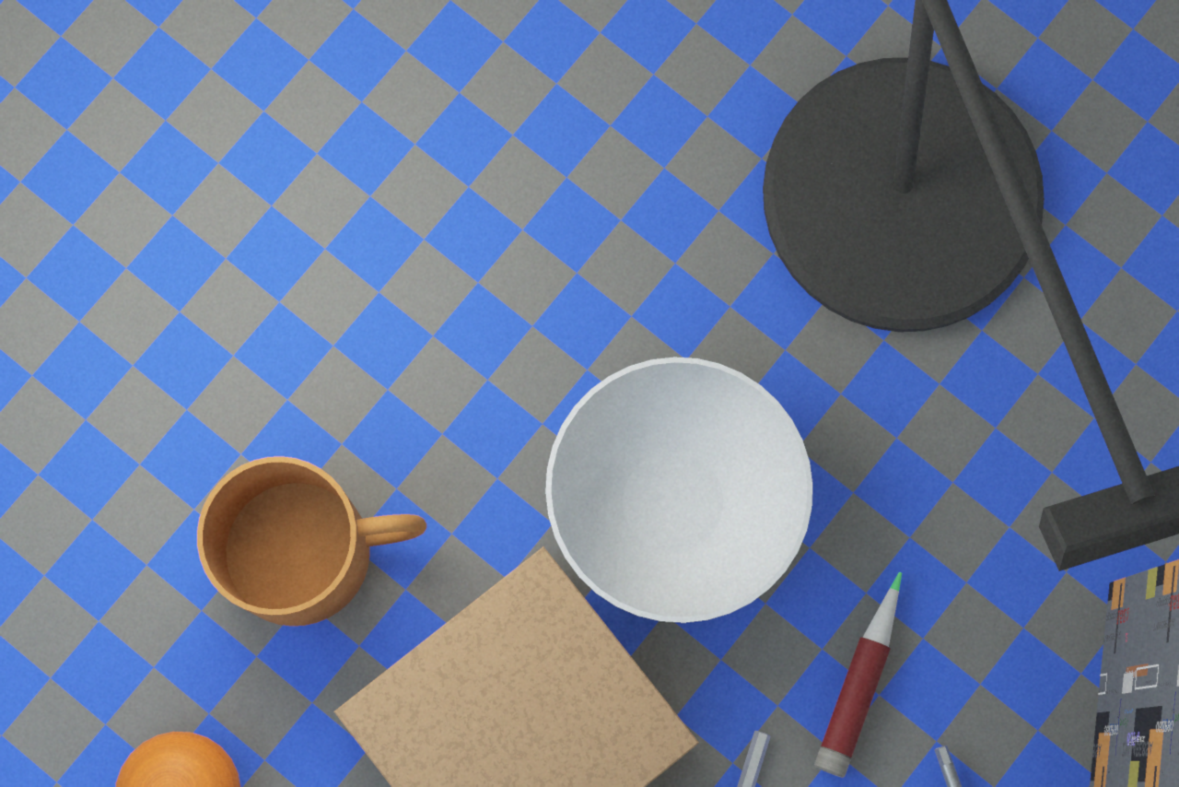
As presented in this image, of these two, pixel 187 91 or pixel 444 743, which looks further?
pixel 187 91

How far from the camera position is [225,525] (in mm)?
1224

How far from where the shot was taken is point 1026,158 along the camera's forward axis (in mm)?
1280

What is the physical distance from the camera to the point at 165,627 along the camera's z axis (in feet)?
4.06

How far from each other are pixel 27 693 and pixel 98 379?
188mm

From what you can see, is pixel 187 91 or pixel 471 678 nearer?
pixel 471 678

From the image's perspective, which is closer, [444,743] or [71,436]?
[444,743]

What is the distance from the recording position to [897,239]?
4.166 ft

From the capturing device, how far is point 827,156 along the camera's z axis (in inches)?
50.31

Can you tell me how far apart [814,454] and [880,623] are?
4.24 inches

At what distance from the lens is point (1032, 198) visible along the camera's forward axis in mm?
1276

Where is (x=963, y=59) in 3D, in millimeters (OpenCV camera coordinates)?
(191, -170, 1080)

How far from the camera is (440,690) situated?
1.17 metres

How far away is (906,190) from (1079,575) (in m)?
0.25

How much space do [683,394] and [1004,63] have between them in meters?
0.29

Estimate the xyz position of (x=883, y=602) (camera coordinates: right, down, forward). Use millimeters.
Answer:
(172, 122, 1238)

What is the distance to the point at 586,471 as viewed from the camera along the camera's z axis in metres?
1.24
